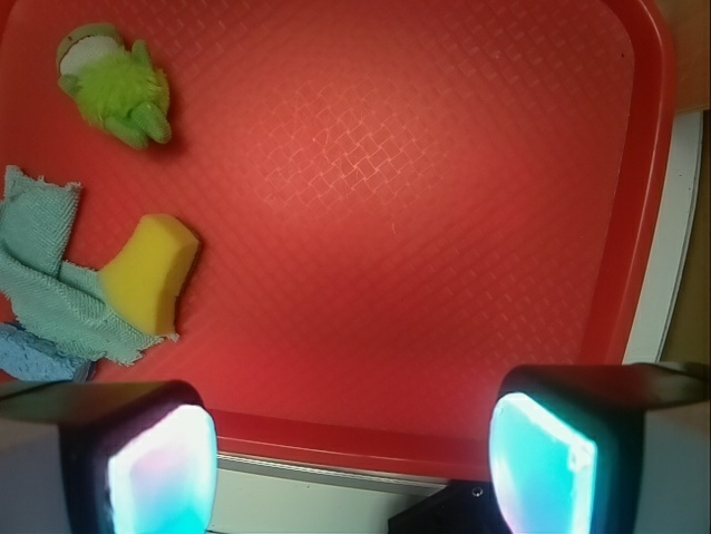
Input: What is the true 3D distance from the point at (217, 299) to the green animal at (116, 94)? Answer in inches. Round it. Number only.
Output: 5
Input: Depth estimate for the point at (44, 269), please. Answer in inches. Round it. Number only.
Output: 8
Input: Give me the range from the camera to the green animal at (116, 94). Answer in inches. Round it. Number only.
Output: 6
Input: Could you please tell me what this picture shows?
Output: The picture shows a red tray seen from above, with a small green plush toy, a yellow sponge-like piece, a teal cloth and a blue item along its left side, and two glowing gripper fingers at the bottom edge.
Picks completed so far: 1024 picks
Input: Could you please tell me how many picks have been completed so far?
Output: So far, 1024 picks have been completed.
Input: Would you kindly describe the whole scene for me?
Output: A red, textured tray fills most of the view, and much of it is empty. On the left are a fuzzy green plush toy, a yellow sponge-like piece resting by a teal cloth, and a blue item partly hidden near a gripper finger. Two dark gripper fingers with bright white and cyan glowing surfaces reach in from the bottom corners.
